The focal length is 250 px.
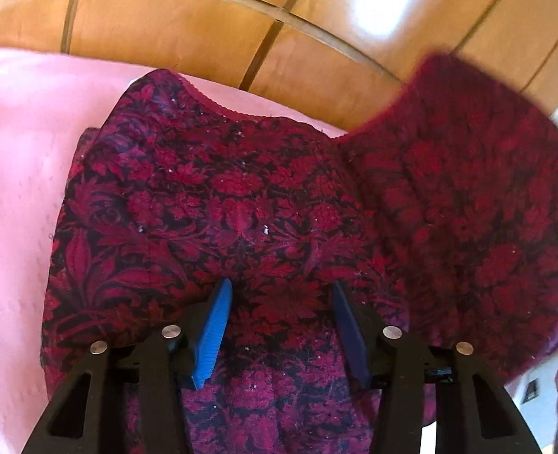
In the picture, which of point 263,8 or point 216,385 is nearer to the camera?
point 216,385

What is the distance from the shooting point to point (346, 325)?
96mm

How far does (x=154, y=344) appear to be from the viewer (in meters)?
0.071

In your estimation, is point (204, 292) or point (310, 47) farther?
point (310, 47)

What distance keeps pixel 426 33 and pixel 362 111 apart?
25.8cm

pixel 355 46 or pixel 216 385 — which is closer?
pixel 216 385

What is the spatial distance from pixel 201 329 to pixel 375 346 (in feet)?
0.200

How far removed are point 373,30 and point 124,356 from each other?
580 millimetres

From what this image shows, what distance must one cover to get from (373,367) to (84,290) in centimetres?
11.4

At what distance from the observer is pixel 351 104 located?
51.6 cm

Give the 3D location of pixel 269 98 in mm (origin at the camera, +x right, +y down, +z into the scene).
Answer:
(-20, -264, 478)

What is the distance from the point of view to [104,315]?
8.4 centimetres

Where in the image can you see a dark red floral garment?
(241, 202)

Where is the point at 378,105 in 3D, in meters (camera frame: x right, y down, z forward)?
(0.237, -0.287, 0.525)

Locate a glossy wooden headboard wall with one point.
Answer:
[200,20]

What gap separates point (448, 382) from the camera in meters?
0.056

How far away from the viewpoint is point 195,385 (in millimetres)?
65

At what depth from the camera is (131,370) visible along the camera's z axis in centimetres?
6.1

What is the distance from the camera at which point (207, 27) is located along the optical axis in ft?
1.095
